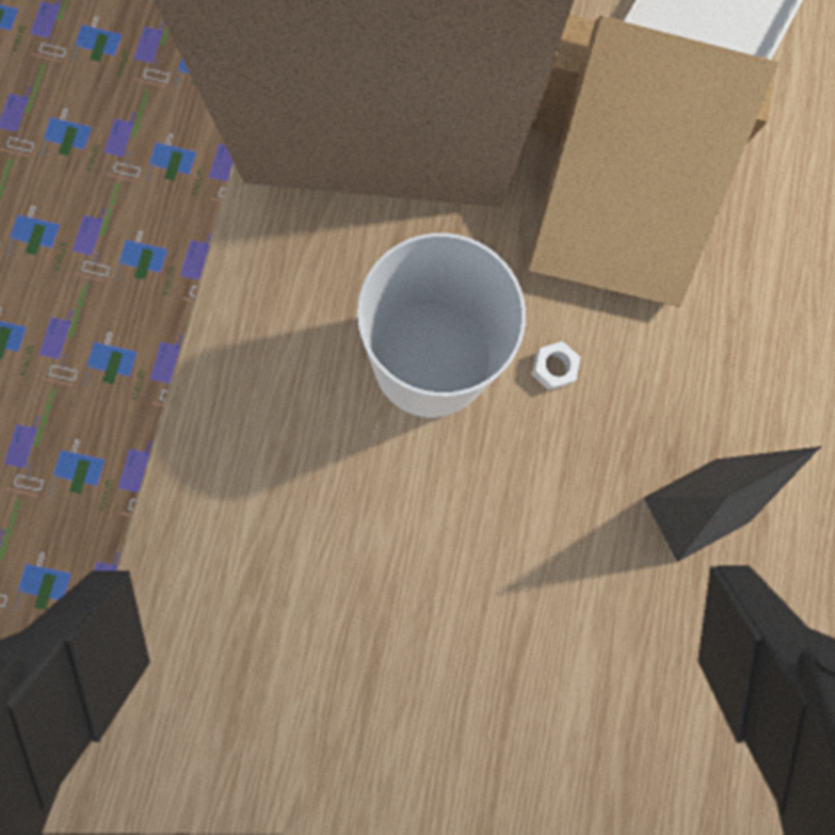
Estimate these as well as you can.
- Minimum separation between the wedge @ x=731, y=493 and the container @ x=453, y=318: 12.1 cm
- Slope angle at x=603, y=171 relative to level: 34°
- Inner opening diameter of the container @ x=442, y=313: 7.7 cm
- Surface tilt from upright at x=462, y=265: 2°
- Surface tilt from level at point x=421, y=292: 88°
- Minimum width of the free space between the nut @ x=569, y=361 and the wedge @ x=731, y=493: 8.6 cm
